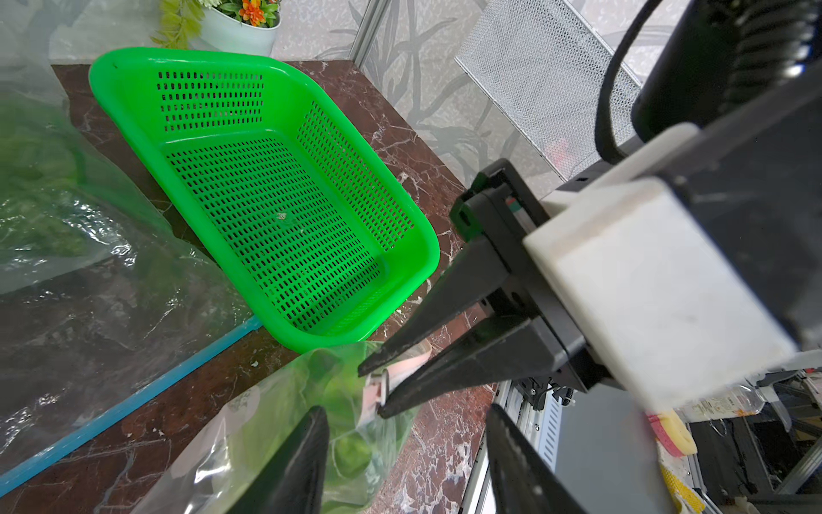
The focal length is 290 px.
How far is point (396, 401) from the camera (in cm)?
12.3
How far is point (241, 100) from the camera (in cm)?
41.6
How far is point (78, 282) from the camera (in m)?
0.264
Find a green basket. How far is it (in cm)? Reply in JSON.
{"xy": [187, 56], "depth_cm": 33.7}
